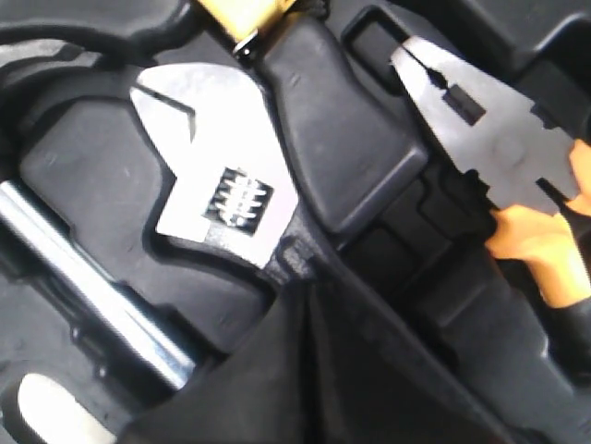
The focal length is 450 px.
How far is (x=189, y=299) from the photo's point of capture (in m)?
0.133

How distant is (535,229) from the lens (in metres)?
0.124

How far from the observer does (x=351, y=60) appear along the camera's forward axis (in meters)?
0.141

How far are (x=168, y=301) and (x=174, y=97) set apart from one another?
0.058 meters

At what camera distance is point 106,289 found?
134 millimetres

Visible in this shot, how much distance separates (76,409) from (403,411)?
4.64 inches

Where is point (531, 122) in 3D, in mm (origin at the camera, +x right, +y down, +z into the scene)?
(64, -22, 125)

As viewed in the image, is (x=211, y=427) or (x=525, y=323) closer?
(x=211, y=427)

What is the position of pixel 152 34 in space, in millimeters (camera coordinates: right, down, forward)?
(-40, -48, 130)

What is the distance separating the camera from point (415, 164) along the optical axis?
4.88 inches

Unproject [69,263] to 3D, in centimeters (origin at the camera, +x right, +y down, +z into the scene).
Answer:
(-6.6, 1.8, 13.5)

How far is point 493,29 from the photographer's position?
0.115 metres

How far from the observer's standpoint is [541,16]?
112mm

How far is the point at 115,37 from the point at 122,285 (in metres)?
0.071

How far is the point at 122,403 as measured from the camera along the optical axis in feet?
0.432

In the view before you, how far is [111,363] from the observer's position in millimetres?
134

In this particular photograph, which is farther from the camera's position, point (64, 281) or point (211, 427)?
point (64, 281)

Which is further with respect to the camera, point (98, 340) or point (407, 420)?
point (98, 340)

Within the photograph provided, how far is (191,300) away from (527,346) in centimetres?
9.3

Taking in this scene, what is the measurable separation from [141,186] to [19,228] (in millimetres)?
40

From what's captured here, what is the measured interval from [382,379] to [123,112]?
0.101 meters
